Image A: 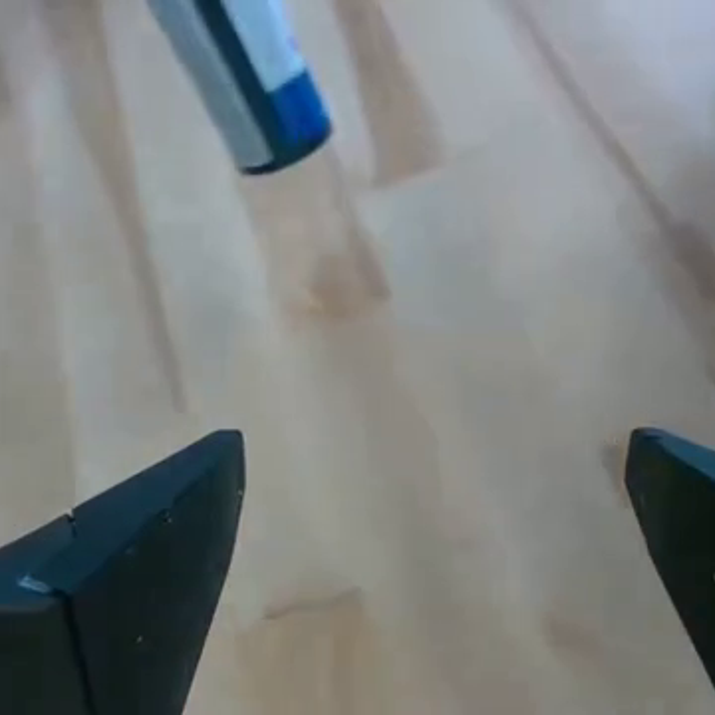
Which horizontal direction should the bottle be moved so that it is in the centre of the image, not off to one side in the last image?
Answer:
right
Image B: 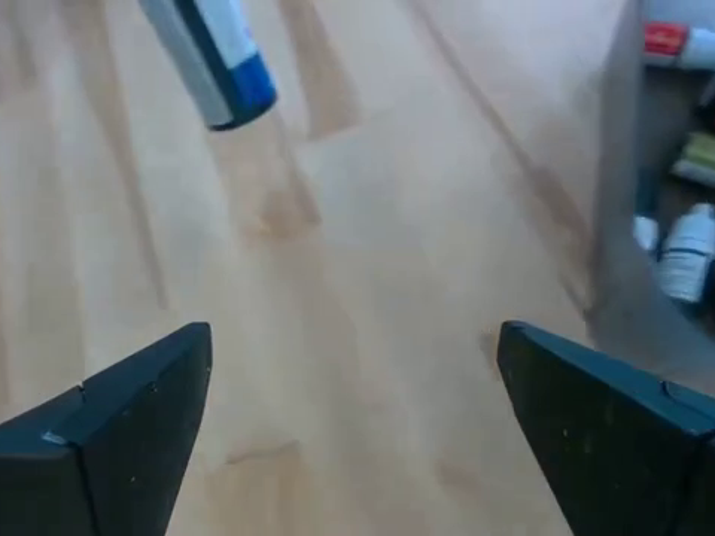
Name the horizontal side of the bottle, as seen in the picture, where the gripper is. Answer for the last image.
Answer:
right
